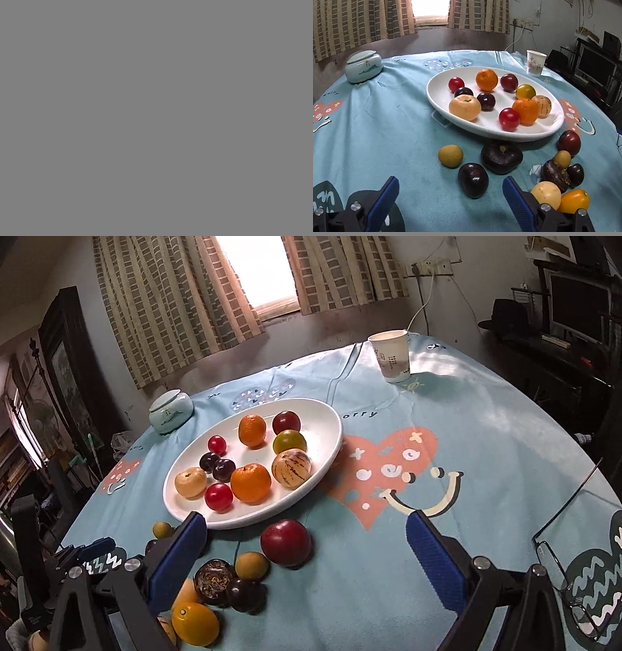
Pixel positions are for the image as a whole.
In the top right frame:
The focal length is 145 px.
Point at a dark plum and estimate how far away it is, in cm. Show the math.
Pixel: (473, 180)
Endpoints: (460, 186), (486, 173)
Size in the image = √((486 − 460)² + (186 − 173)²) = 29 px
True size ≈ 2.8 cm
Distance = focal length × true size ÷ size in the image = 145 × 2.8 ÷ 29 = 14.0 cm
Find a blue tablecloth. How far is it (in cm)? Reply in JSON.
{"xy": [361, 139], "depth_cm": 19.3}
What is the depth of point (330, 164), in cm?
15.5
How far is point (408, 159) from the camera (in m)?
0.173
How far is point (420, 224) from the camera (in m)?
0.117
